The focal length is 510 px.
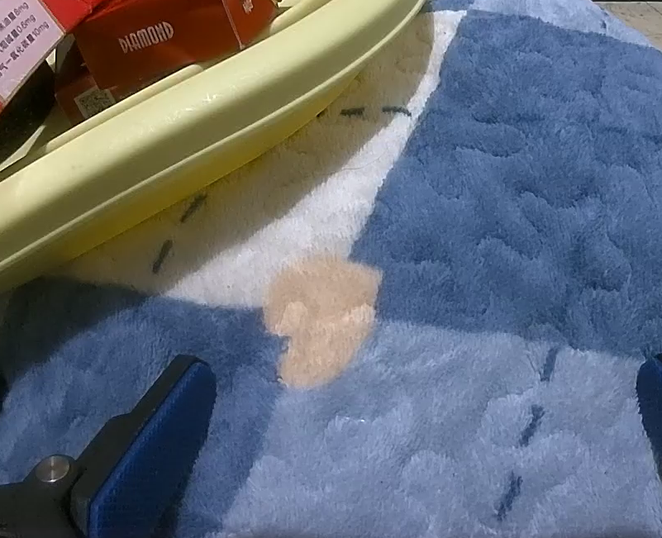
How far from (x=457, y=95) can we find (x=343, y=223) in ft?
0.258

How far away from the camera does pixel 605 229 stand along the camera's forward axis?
16.4 cm

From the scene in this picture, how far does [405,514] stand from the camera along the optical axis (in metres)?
0.126

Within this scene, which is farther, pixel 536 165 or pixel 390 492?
pixel 536 165

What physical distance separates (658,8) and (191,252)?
1311mm

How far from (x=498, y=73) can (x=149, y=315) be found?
17.4 centimetres

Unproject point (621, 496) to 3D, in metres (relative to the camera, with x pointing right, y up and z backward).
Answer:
(0.076, -0.066, -0.116)

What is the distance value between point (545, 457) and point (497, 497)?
18mm

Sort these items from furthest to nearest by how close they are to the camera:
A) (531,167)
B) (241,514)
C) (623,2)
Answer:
(623,2), (531,167), (241,514)

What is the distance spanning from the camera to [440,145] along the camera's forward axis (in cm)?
18.8

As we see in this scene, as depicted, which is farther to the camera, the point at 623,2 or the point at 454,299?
the point at 623,2

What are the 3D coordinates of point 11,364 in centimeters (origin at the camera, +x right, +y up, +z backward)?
(-11.7, -3.7, -15.8)

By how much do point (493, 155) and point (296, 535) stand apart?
5.82 inches

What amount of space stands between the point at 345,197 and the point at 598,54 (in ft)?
0.504

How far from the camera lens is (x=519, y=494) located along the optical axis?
124mm

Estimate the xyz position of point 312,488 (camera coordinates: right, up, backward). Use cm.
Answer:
(-0.7, -6.1, -13.3)

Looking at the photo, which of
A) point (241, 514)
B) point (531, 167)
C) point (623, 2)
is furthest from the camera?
point (623, 2)

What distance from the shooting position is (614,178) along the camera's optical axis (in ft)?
0.571

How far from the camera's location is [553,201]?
0.172 metres

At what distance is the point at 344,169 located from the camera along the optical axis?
0.187 metres

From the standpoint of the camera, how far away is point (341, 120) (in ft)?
0.651

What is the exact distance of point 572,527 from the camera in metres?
0.114
